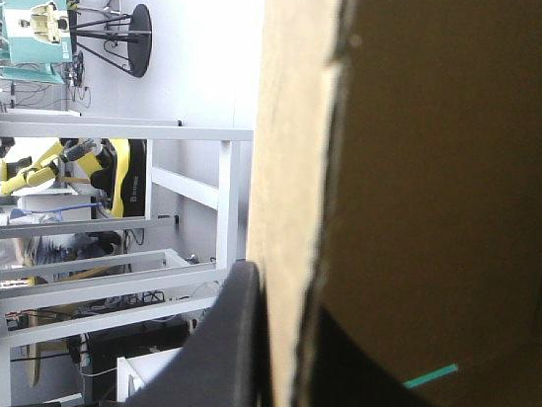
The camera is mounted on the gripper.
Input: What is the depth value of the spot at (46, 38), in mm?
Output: 2814 mm
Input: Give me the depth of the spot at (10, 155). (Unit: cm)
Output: 322.8 cm
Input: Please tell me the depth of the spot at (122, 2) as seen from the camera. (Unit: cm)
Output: 326.5 cm
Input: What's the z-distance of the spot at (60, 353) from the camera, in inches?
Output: 77.7 in
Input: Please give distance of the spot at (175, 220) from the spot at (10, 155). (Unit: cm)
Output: 135.5 cm
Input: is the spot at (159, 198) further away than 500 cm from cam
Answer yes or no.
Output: no
